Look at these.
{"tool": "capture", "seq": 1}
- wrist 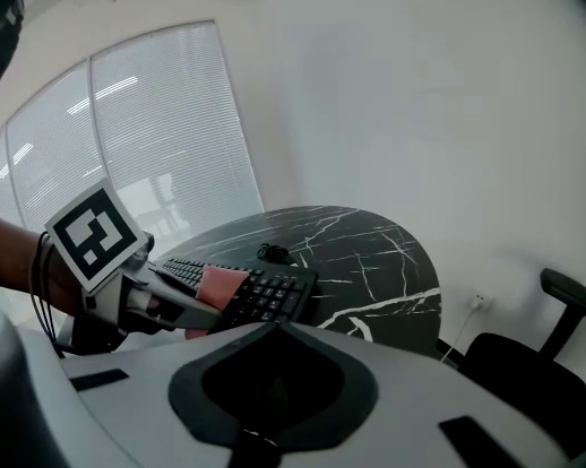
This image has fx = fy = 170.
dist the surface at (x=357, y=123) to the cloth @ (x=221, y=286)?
81.7 centimeters
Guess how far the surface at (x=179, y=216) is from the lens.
114.4 centimeters
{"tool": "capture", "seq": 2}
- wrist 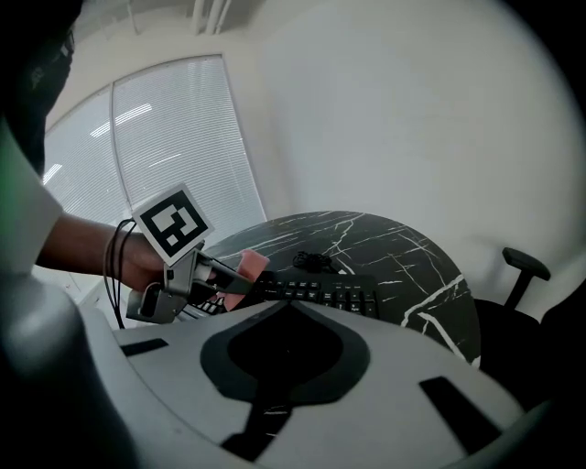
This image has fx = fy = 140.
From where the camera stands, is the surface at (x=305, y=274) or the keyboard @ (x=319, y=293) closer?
The keyboard @ (x=319, y=293)
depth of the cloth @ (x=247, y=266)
22.2 centimeters
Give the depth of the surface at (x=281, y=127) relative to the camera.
98.4 centimeters
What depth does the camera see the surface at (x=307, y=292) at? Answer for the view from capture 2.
20.4 centimeters
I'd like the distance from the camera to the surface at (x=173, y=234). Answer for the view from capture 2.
10.6 centimeters
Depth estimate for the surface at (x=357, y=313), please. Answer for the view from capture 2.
14.7 centimeters
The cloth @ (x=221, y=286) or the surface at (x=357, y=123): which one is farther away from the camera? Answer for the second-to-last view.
The surface at (x=357, y=123)
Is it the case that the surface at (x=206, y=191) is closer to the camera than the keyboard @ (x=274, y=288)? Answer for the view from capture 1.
No
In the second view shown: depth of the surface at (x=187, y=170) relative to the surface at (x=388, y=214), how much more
25.5 centimeters
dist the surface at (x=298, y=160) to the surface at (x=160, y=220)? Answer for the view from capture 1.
114.7 centimeters
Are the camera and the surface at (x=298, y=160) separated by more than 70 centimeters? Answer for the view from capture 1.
Yes
